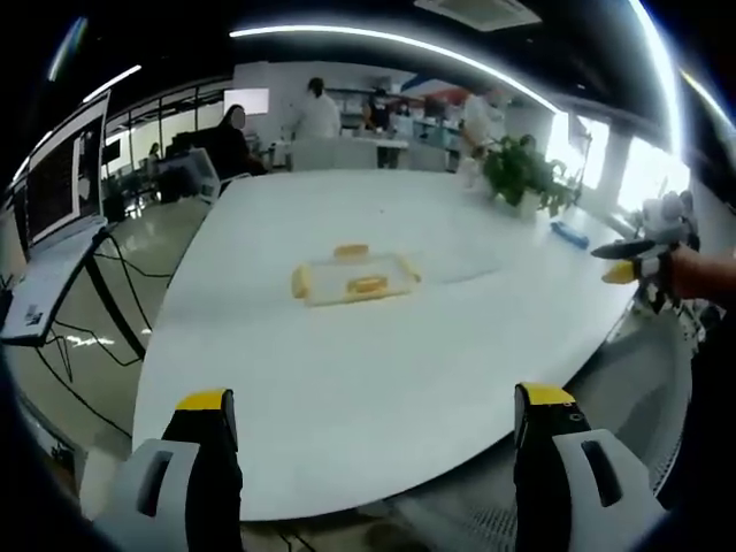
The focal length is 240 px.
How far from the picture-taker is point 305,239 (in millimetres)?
494

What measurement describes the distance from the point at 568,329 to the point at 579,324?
4.4 centimetres

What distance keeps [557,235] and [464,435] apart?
850mm

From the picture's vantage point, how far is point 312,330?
0.994 ft

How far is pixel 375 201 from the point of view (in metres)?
0.727

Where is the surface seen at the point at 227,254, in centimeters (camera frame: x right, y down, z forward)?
(-30.0, -4.5, 42.9)

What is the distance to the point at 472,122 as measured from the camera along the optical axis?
4.512ft

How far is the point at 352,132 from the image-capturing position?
4426 millimetres

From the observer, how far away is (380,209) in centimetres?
66.7

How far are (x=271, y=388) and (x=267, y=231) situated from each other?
0.391 metres

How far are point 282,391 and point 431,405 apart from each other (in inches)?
6.32

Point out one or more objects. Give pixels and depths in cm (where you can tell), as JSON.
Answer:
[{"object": "tabletop", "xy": [380, 368], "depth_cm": 26.6}, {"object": "clear plastic food container", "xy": [351, 281]}]

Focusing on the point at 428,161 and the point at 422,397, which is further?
the point at 428,161

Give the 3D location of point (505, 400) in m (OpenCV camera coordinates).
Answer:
(0.153, 0.146, 0.231)

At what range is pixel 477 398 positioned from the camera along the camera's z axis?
0.772 feet

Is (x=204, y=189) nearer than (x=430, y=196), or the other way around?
(x=430, y=196)

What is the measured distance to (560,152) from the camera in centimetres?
392.4

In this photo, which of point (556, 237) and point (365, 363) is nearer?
point (365, 363)
